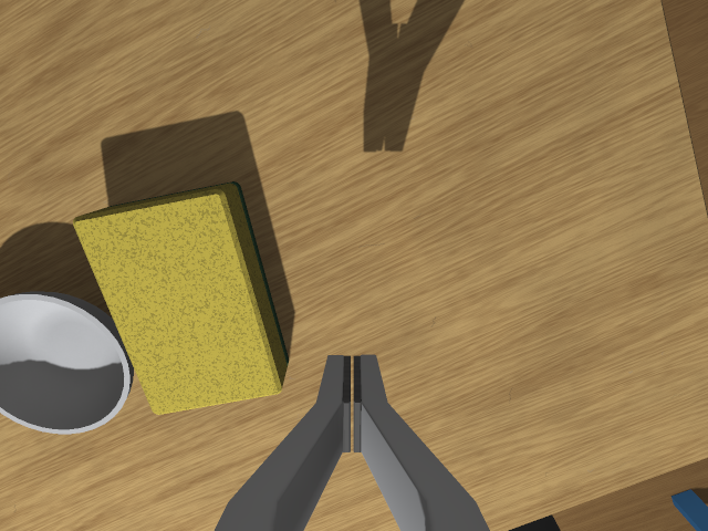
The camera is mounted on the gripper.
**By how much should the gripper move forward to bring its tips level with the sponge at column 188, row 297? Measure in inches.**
1.8 in

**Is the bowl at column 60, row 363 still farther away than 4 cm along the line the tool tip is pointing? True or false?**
True

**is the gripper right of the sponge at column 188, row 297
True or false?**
True

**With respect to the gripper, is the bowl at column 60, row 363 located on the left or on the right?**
Left

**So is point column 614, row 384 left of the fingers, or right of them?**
Right

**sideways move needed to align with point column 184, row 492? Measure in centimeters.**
Left by 11.3 cm

